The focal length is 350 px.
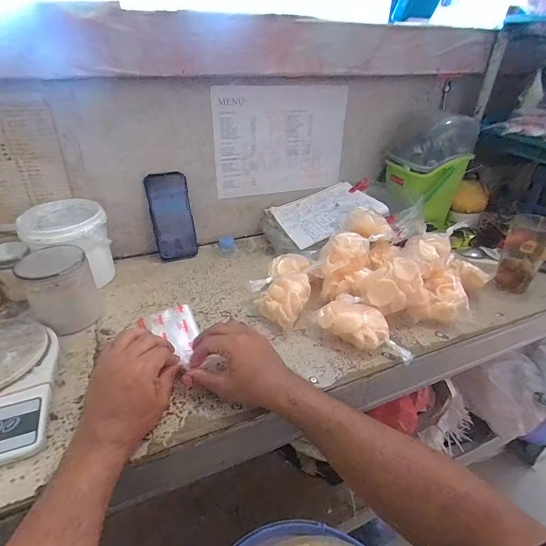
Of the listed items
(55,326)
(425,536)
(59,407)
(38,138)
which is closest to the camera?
(425,536)

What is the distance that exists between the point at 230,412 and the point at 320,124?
0.588 meters

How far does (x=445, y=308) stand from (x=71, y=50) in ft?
2.136

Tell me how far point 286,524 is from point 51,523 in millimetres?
340

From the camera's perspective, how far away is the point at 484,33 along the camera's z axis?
69.9cm

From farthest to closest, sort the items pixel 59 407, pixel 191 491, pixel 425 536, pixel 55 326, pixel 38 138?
pixel 191 491
pixel 38 138
pixel 55 326
pixel 59 407
pixel 425 536

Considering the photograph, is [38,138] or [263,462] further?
[263,462]

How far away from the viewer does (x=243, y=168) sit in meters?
0.712

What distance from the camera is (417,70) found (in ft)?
2.296

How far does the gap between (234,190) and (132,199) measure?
0.659ft

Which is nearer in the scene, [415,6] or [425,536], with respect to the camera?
[425,536]

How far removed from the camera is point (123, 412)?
34.4cm

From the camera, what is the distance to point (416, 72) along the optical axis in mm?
695

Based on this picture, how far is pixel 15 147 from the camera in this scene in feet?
1.802

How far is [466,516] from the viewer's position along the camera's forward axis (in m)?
0.301

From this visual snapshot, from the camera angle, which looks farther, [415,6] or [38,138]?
[415,6]

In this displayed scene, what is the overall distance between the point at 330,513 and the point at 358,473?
42.0 centimetres

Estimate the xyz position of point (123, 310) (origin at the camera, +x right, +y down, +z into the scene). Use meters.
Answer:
(-0.240, 0.060, 0.559)

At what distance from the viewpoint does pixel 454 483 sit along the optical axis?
31.6 cm

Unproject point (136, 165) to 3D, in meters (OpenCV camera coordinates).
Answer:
(-0.249, -0.196, 0.634)

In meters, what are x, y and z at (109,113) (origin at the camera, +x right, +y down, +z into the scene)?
(-0.272, -0.266, 0.580)

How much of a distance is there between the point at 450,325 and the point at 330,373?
210mm

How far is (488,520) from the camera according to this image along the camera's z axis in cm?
29.5
